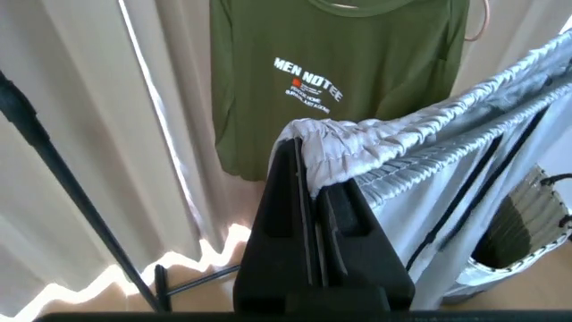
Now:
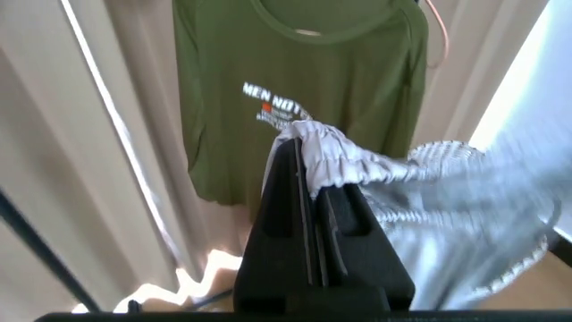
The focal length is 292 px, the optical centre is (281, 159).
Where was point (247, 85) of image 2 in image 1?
[278, 60]
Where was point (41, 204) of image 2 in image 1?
[81, 170]
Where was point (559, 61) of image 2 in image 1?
out of view
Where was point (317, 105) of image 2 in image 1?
[348, 80]
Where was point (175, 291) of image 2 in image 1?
[198, 259]
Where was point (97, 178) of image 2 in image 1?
[131, 148]
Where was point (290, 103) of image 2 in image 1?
[321, 78]
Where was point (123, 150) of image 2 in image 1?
[156, 122]
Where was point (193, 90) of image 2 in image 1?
[225, 64]
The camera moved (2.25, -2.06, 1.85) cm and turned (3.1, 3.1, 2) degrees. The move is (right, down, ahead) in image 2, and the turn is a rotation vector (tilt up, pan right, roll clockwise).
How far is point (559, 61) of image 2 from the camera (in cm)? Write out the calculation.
Match in image 1: out of view, so can't triangulate
Estimated depth ≈ 97.2 cm
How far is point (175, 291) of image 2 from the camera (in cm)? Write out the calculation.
Match in image 1: (198, 259)
Lens distortion: small
Without the rotation = (198, 259) rotated by (-3.1, -3.1, -2) degrees = (183, 282)
Disparity in y = 282 - 291 = -9 px, too small to triangulate
Estimated depth ≈ 99.9 cm
